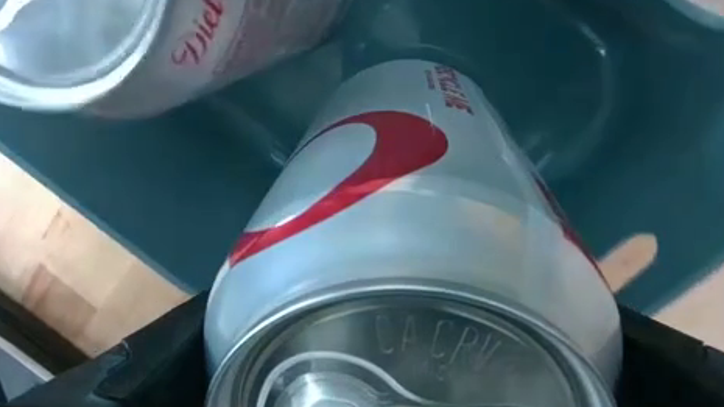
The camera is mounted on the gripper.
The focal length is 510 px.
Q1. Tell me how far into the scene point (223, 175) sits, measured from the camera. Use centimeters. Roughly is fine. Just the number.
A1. 18

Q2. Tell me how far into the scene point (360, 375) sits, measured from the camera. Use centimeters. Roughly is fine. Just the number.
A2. 7

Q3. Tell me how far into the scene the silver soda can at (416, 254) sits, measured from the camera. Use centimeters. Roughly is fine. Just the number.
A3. 6

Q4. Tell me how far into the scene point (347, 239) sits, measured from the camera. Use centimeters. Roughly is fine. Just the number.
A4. 7

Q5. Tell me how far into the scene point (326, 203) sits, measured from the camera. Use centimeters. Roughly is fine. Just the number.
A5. 7

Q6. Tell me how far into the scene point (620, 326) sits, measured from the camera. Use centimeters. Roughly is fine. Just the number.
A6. 8

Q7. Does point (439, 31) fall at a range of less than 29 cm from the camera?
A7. yep

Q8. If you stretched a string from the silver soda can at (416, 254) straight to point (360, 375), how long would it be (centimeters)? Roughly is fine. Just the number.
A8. 2

